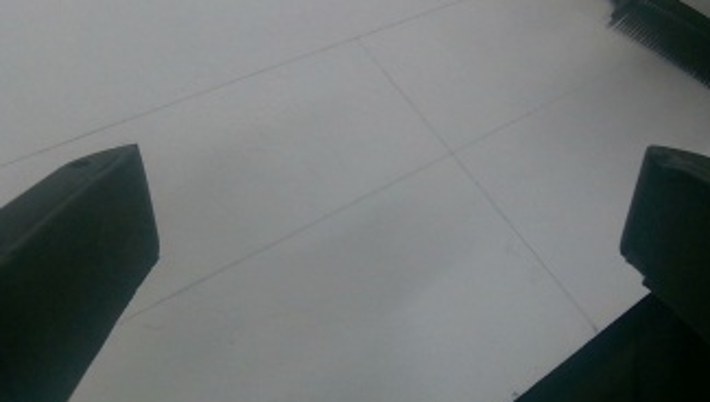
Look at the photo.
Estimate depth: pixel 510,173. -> Estimated at 24.1 cm.
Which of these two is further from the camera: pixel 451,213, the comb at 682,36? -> Farther: the comb at 682,36
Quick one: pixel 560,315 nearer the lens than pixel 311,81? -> yes
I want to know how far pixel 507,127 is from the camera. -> About 25.6 cm.
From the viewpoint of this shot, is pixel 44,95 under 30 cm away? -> yes
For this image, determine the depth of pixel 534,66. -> The depth is 28.2 cm.
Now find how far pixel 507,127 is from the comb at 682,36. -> ~15.6 cm
